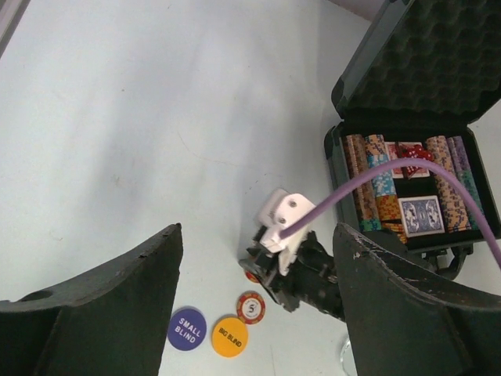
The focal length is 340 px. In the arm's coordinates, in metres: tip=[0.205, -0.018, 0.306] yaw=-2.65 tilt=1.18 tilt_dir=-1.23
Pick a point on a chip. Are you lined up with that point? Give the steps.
Chip: pixel (251, 307)
Spot straight below the gripper: (174, 268)
Offset right in the image: about 0.104 m
Offset up in the image: about -0.049 m
Image right, in the arm's axes = (cos(yaw), sin(yaw)) = (cos(-2.65), sin(-2.65)) = (-0.882, -0.472)
Image up, in the arm's axes = (-sin(yaw), cos(yaw)) = (0.472, -0.882)
Move = offset right * image right + offset up * image up = 0.104 * (-0.882, -0.472) + (-0.049) * (0.472, -0.882) = (-0.115, -0.006) m
Goal = tip + move = (0.205, -0.018) + (-0.115, -0.006) = (0.090, -0.024) m
Distance to move = sqrt((-0.115)^2 + (-0.006)^2) = 0.115 m
Lined up (within 0.02 m)? 0.115 >= 0.02, so no
